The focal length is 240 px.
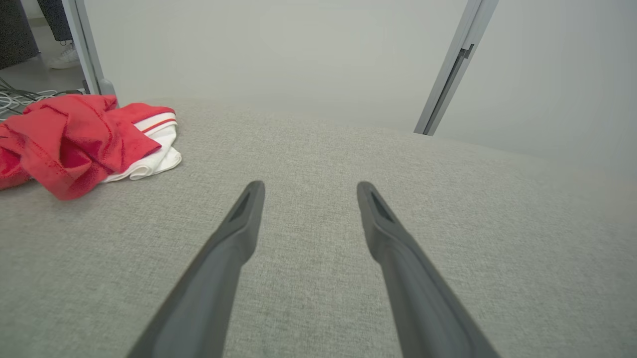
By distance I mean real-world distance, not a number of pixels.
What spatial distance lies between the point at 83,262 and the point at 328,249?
17.4 centimetres

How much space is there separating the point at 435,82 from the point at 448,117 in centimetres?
11.8

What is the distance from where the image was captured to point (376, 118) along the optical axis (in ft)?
2.354

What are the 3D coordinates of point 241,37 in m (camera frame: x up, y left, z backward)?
(0.353, 0.199, -0.624)

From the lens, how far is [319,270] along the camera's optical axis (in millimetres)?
180

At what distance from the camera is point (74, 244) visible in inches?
6.69

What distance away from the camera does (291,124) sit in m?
0.380

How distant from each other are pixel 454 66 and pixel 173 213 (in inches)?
28.41

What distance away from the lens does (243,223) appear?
81 mm

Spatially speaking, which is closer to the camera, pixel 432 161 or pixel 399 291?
pixel 399 291

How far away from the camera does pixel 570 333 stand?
6.56 inches

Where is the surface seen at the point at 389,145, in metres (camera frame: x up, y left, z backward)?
(0.040, -0.106, -0.361)

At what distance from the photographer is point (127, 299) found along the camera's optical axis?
149 mm

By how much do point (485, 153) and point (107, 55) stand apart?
0.975m

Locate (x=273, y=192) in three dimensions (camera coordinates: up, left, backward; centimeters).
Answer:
(-1.9, 4.3, -23.7)

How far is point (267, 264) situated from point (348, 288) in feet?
0.198

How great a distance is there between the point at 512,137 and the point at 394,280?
869 mm

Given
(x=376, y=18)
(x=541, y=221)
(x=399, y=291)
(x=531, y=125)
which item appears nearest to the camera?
(x=399, y=291)

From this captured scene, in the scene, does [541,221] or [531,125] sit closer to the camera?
[541,221]

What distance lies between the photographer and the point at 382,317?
0.160 metres

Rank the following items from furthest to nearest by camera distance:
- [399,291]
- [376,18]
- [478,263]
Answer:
[376,18]
[478,263]
[399,291]

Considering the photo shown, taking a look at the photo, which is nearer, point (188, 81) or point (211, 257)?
point (211, 257)

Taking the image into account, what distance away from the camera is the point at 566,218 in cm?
27.4
